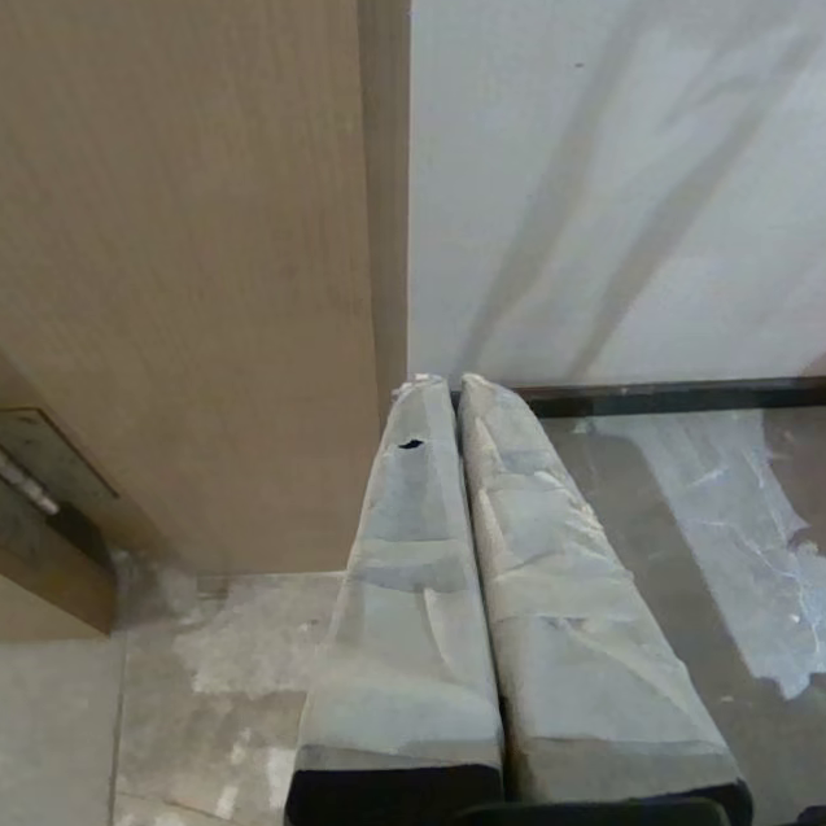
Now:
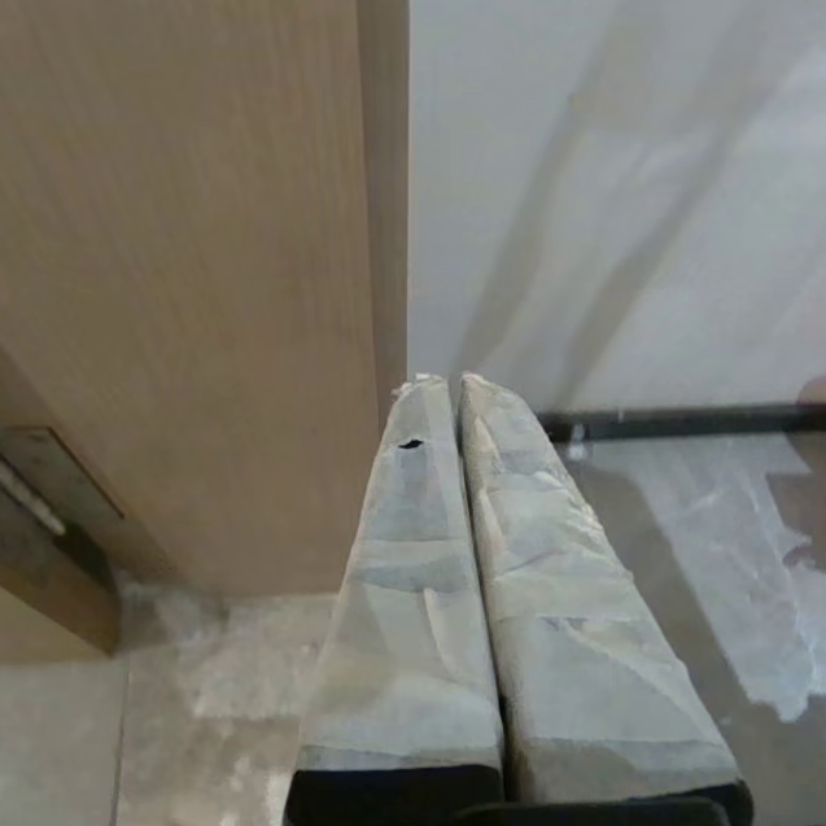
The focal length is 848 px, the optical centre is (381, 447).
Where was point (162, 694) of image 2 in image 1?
[159, 672]
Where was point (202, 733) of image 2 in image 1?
[200, 711]
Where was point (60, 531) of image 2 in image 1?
[53, 510]
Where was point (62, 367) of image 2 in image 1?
[49, 349]
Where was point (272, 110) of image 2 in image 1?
[265, 83]
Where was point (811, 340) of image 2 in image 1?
[821, 313]
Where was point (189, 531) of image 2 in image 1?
[185, 510]
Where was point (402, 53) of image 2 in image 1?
[405, 20]
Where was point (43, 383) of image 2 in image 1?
[30, 365]
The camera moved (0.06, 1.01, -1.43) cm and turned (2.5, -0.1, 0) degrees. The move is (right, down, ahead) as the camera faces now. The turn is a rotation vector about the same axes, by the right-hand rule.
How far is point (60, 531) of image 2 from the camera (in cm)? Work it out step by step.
Same point in image 1: (53, 510)
Lens distortion: small
Without the rotation = (53, 510) rotated by (-2.5, 0.1, 0) degrees = (53, 547)
Shift in y = 547 - 531 = 16 px
Pixels from centre = 547 - 447 = 100 px
Depth = (focal length * move down - pixels from centre * move ahead) / shift = (848 * 1.01 - 100 * (-1.43)) / 16 = (856.48 - (-143)) / 16 = 999.48 / 16 = 62.5 cm
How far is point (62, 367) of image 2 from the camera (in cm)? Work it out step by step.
Same point in image 1: (49, 349)
Lens distortion: small
Without the rotation = (49, 349) rotated by (-2.5, 0.1, 0) degrees = (52, 386)
Shift in y = 386 - 367 = 19 px
Pixels from centre = 386 - 447 = -61 px
Depth = (focal length * move down - pixels from centre * move ahead) / shift = (848 * 1.01 - (-61) * (-1.43)) / 19 = (856.48 - 87.23) / 19 = 769.25 / 19 = 40.5 cm
